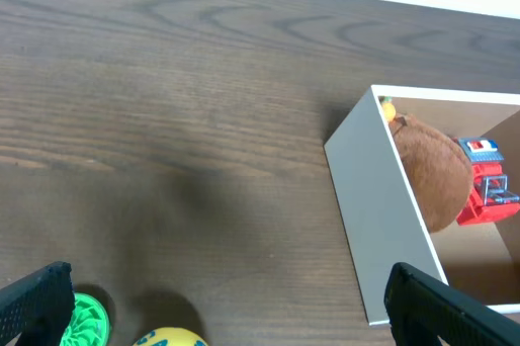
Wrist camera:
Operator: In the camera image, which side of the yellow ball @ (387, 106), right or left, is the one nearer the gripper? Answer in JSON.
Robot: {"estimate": "left"}
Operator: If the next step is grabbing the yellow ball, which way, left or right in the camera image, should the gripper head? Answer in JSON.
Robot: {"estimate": "right"}
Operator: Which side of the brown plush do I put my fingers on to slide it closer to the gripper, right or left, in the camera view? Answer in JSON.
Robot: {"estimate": "right"}
